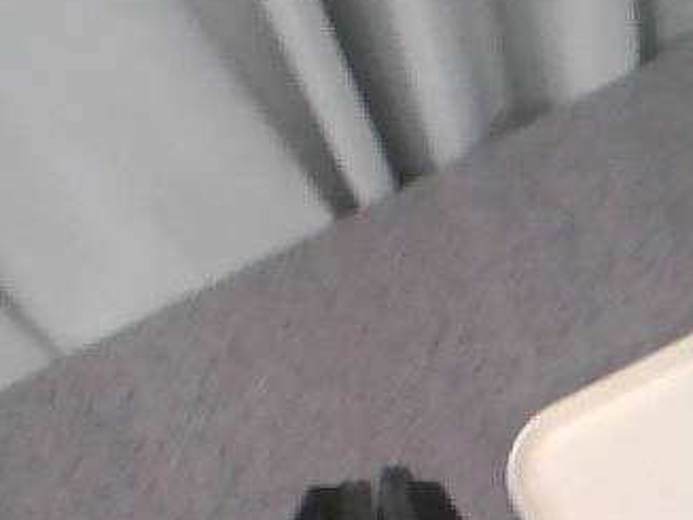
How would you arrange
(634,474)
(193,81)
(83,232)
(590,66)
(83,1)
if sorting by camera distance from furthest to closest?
(590,66) → (83,232) → (193,81) → (83,1) → (634,474)

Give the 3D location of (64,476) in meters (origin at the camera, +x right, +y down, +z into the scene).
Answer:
(-0.159, 0.122, 0.586)

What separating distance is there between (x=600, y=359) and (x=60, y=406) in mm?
320

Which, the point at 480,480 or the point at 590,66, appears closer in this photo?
the point at 480,480

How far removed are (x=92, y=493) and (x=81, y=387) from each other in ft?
0.27

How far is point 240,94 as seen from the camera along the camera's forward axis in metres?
0.60

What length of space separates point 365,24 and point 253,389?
0.735ft

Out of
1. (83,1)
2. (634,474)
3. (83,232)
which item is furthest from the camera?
(83,232)

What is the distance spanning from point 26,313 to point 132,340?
0.07 metres

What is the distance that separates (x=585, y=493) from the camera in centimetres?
47.0

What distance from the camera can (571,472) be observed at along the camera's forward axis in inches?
18.90

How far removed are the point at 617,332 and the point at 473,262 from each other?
0.10 meters

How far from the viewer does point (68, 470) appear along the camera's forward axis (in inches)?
23.17

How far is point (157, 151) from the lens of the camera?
58.4cm

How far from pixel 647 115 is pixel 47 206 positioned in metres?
0.36

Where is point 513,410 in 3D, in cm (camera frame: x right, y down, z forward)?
(8.4, 7.6, 51.7)

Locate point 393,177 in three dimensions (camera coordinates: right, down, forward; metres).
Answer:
(0.031, -0.054, 0.682)

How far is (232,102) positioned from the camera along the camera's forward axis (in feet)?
1.94

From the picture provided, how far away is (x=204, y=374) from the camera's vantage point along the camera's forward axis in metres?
0.60

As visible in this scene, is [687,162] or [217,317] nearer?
[687,162]

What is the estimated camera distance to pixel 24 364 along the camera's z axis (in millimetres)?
649

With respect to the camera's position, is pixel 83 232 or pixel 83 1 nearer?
pixel 83 1

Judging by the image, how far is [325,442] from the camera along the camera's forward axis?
542 mm
